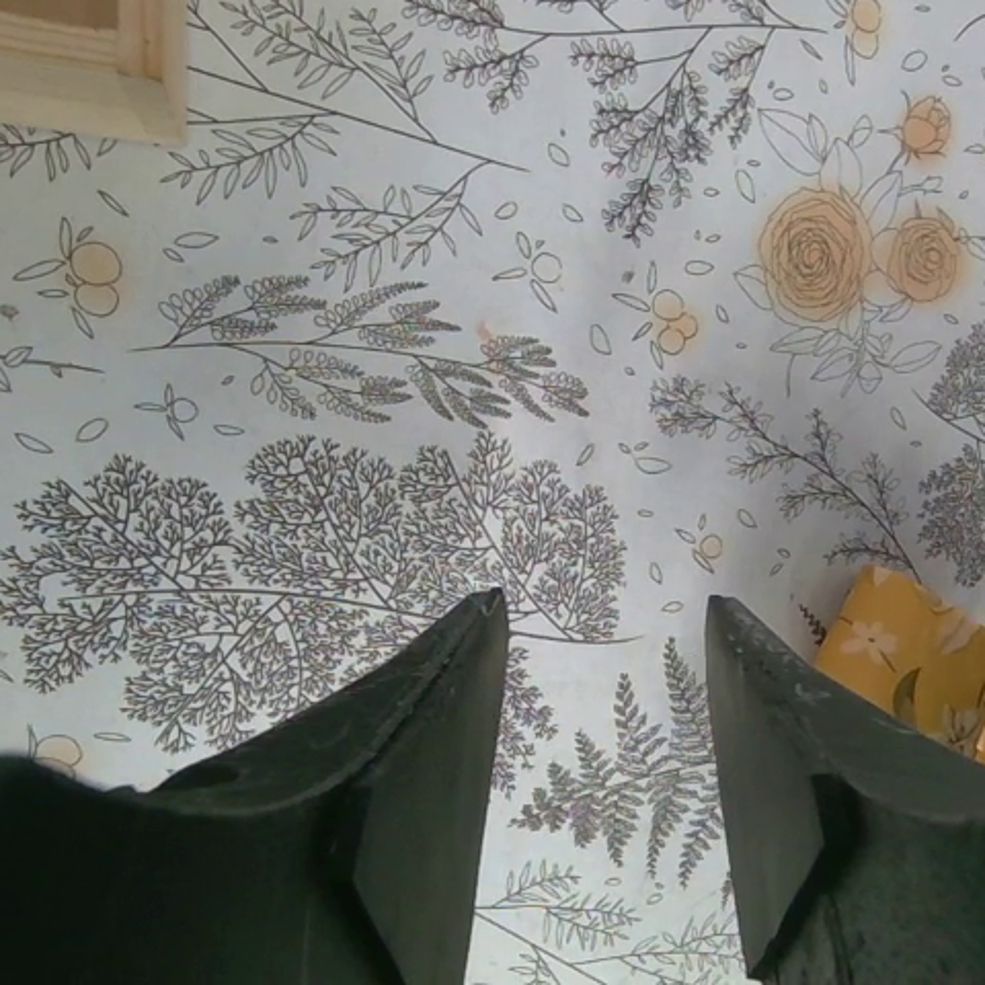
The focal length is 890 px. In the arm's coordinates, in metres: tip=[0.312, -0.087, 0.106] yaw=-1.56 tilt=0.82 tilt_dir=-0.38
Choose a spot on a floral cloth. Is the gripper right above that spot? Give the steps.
Floral cloth: pixel (616, 306)
Where the gripper would land: (465, 527)
Gap right in the image: about 0.043 m
Gap up in the image: about 0.060 m
Image right, in the arm's axes = (cos(yaw), sin(yaw)) = (cos(-1.56), sin(-1.56)) = (0.011, -1.000)
Image up, in the arm's axes = (-sin(yaw), cos(yaw)) = (1.000, 0.011)
Move = gap right * image right + gap up * image up = 0.043 * (0.011, -1.000) + 0.060 * (1.000, 0.011) = (0.060, -0.042) m
Goal = tip + move = (0.312, -0.087) + (0.060, -0.042) = (0.372, -0.129) m
Length of the move = sqrt(0.060^2 + (-0.042)^2) = 0.073 m
Lined up (within 0.02 m)? 0.073 >= 0.02, so no
